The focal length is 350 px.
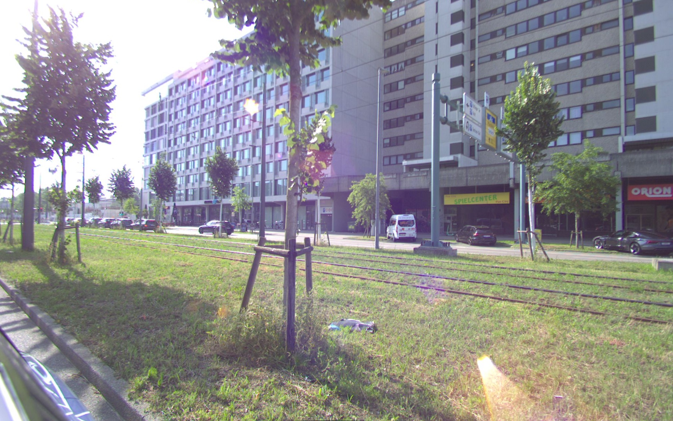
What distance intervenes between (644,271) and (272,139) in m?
48.7

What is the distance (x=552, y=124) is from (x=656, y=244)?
43.9 ft

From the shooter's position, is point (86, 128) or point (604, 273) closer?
point (604, 273)

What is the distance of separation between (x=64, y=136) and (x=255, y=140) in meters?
48.2

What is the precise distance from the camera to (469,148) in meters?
45.9

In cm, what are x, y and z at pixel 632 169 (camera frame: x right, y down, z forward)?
(2158, -273, 2503)

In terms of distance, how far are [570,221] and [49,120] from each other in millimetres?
53014

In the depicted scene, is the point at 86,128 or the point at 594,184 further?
the point at 594,184

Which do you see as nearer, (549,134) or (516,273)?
(516,273)

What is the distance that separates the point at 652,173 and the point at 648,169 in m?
0.36

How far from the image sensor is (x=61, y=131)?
31.9 feet

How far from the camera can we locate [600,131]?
1445 inches

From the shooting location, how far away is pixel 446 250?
1397 cm

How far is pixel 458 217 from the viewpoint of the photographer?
133 feet

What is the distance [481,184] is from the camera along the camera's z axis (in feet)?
105

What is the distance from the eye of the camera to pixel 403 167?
45.5 metres

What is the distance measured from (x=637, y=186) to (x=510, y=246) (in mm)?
10617

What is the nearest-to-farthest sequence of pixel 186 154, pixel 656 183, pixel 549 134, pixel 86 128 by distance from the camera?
pixel 86 128, pixel 549 134, pixel 656 183, pixel 186 154

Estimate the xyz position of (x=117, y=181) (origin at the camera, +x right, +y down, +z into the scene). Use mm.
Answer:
(-23407, -2966, 38353)

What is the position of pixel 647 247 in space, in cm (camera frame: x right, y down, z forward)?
(1807, 210, 1996)

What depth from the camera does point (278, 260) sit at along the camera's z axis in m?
11.8

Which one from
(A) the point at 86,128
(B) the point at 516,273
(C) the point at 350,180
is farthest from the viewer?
(C) the point at 350,180

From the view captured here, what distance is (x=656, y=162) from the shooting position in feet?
79.5
